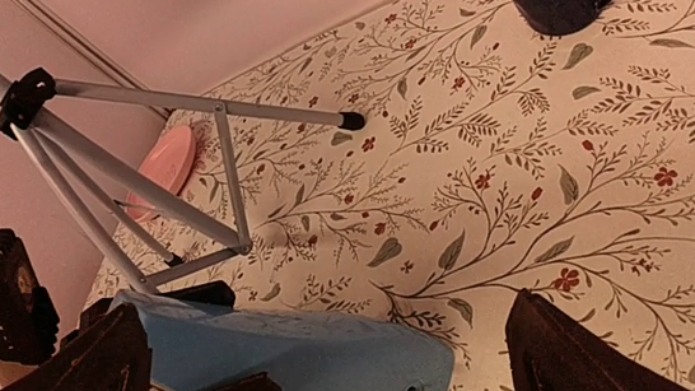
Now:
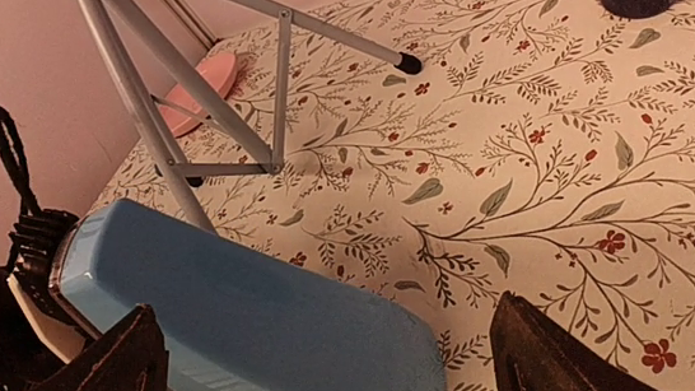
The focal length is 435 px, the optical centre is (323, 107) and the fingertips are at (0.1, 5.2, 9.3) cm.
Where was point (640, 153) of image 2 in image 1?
[585, 183]
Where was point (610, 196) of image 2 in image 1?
[560, 234]
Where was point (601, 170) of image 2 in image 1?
[548, 207]
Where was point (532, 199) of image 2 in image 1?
[486, 247]
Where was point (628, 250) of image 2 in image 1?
[583, 285]
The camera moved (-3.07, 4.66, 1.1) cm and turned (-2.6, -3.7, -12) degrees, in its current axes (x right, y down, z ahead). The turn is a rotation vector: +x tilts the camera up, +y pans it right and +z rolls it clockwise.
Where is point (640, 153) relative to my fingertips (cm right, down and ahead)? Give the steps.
Match in image 1: (585, 183)
Lens distortion: too large to triangulate
Depth ≈ 23.2 cm
Right of the camera ≈ 20.8 cm
Down from the camera ≈ 3.0 cm
From the fingertips = (right, down, depth) - fingertips = (20.8, 3.0, 23.2) - (0.1, 5.2, 9.3) = (20.7, -2.2, 13.9) cm
Between the fingers? no
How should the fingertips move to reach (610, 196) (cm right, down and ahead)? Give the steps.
Match in image 1: (560, 234)
Lens distortion: too large to triangulate
Depth ≈ 22.8 cm
Right of the camera ≈ 18.0 cm
Down from the camera ≈ 5.6 cm
From the fingertips = (right, down, depth) - fingertips = (18.0, 5.6, 22.8) - (0.1, 5.2, 9.3) = (17.9, 0.4, 13.5) cm
Between the fingers? no
